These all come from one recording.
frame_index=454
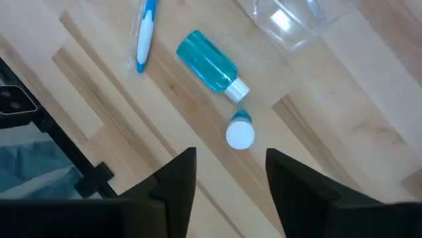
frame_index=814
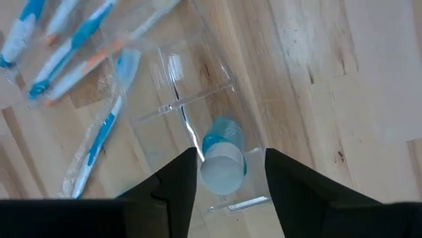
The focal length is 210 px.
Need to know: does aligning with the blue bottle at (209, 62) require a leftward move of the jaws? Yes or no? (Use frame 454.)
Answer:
yes
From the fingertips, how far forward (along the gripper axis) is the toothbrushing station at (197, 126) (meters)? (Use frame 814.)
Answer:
The forward distance from the fingertips along the tool axis to the toothbrushing station at (197, 126) is 0.092 metres.
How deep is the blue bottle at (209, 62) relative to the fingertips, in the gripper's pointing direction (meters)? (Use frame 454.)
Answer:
The forward distance from the fingertips along the tool axis to the blue bottle at (209, 62) is 0.141 metres.
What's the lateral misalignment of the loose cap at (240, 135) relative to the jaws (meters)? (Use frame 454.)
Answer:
The side offset from the fingertips to the loose cap at (240, 135) works out to 0.012 metres to the right.
